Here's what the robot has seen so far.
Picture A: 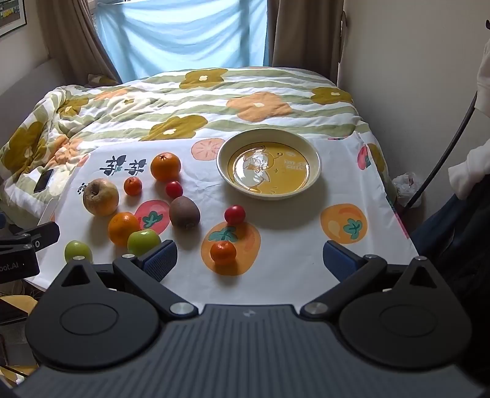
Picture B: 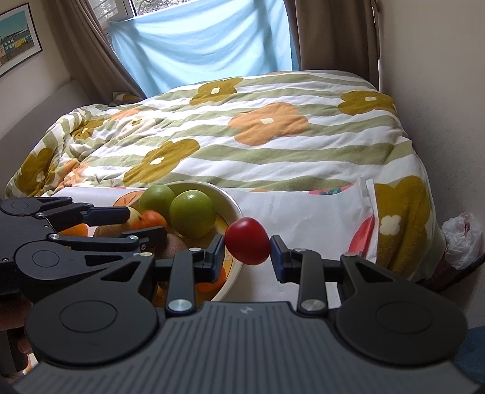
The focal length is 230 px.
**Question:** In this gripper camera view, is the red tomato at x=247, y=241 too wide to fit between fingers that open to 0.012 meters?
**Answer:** Yes.

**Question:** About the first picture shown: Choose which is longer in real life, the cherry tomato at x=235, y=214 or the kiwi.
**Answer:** kiwi

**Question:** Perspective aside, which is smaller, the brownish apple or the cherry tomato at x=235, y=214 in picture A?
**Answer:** cherry tomato

